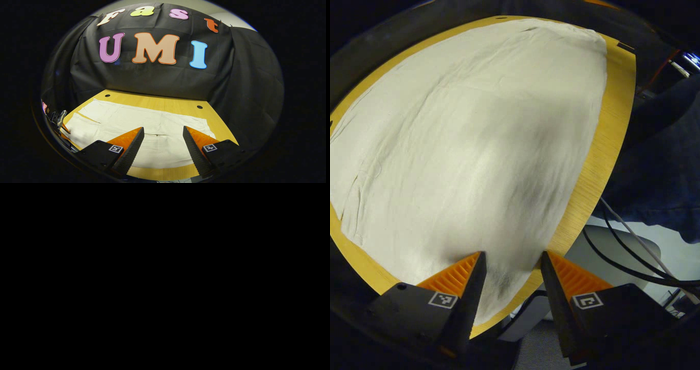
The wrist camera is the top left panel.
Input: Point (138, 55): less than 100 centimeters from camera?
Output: Yes
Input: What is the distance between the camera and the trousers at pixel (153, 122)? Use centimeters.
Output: Approx. 40.5 centimeters
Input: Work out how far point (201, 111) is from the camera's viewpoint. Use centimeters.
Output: Approx. 57.6 centimeters
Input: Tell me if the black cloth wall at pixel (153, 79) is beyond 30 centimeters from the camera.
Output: Yes
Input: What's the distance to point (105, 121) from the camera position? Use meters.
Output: Approx. 0.335 meters
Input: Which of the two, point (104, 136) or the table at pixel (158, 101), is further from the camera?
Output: The table at pixel (158, 101)
